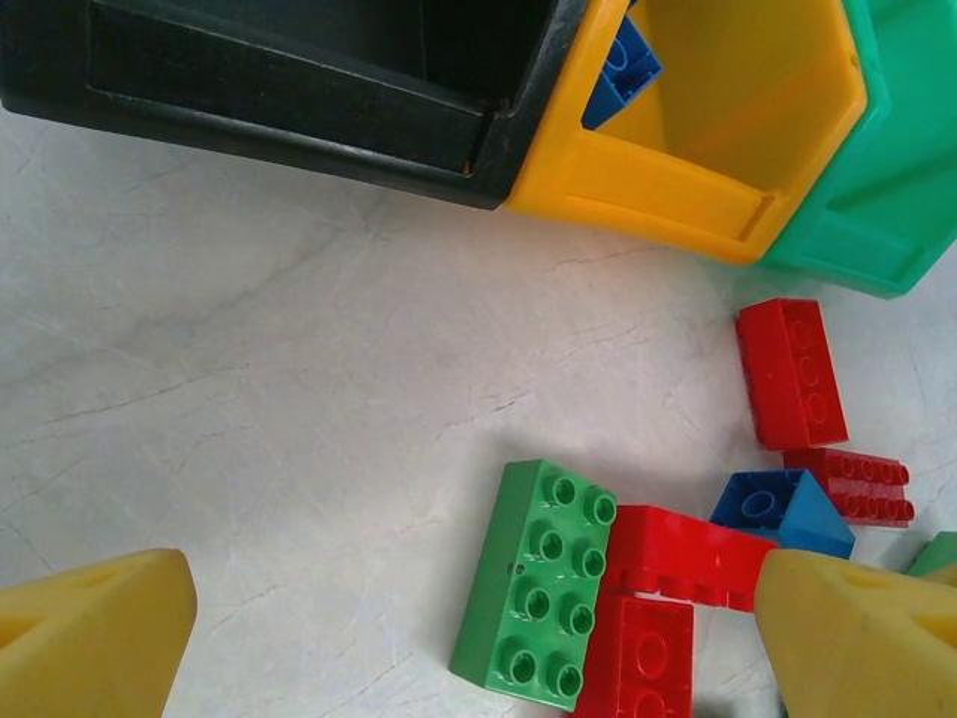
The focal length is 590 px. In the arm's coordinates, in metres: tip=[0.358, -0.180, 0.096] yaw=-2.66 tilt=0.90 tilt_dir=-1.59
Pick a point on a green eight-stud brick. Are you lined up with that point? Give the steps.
Green eight-stud brick: pixel (539, 599)
Where the gripper would land if it went straight down: (324, 568)
Offset right in the picture ≈ 0.055 m
Offset up in the picture ≈ -0.009 m
Picture right, in the arm's axes = (cos(yaw), sin(yaw)) = (cos(-2.66), sin(-2.66)) = (-0.886, -0.463)
Picture up, in the arm's axes = (-sin(yaw), cos(yaw)) = (0.463, -0.886)
Move = offset right * picture right + offset up * picture up = 0.055 * (-0.886, -0.463) + (-0.009) * (0.463, -0.886) = (-0.053, -0.017) m
Goal = tip + move = (0.358, -0.180) + (-0.053, -0.017) = (0.305, -0.197) m
Distance to move = sqrt((-0.053)^2 + (-0.017)^2) = 0.056 m
Lined up (within 0.02 m)? 0.056 >= 0.02, so no
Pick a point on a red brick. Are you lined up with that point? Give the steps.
Red brick: pixel (681, 554)
Where the gripper would land if it went straight down: (324, 568)
Offset right in the picture ≈ 0.102 m
Offset up in the picture ≈ 0.002 m
Picture right, in the arm's axes = (cos(yaw), sin(yaw)) = (cos(-2.66), sin(-2.66)) = (-0.886, -0.463)
Picture up, in the arm's axes = (-sin(yaw), cos(yaw)) = (0.463, -0.886)
Move = offset right * picture right + offset up * picture up = 0.102 * (-0.886, -0.463) + 0.002 * (0.463, -0.886) = (-0.089, -0.049) m
Goal = tip + move = (0.358, -0.180) + (-0.089, -0.049) = (0.269, -0.229) m
Distance to move = sqrt((-0.089)^2 + (-0.049)^2) = 0.102 m
Lined up (within 0.02 m)? 0.102 >= 0.02, so no
